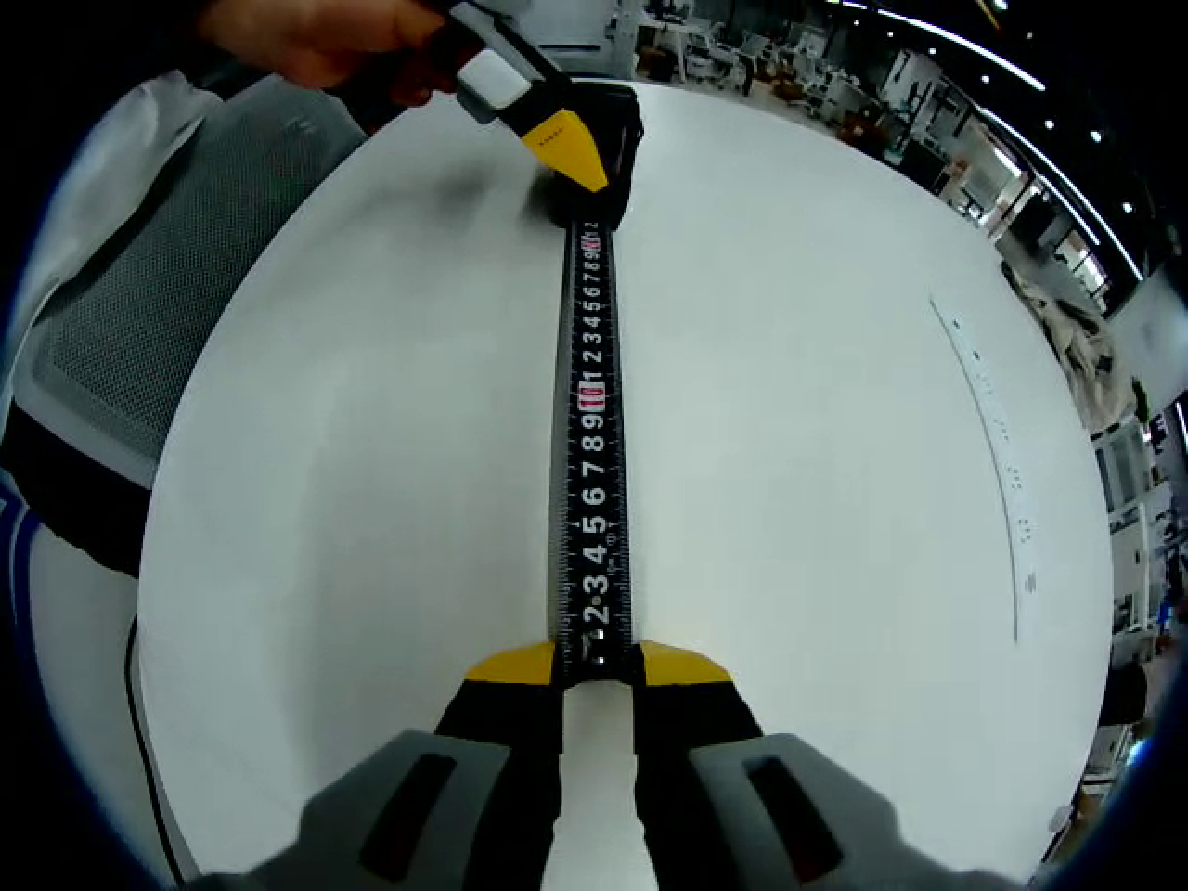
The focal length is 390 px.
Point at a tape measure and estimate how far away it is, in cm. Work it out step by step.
Pixel: (591, 500)
Opposite edges: (565, 454), (624, 452)
Apparent size = √((624 - 565)² + (454 - 452)²) = 59 px
Physical size ≈ 2.1 cm
Distance from the camera = focal length × physical size / apparent size = 390 × 2.1 / 59 = 13.9 cm
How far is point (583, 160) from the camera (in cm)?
15.2
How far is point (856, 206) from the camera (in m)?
0.291
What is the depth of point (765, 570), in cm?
14.4
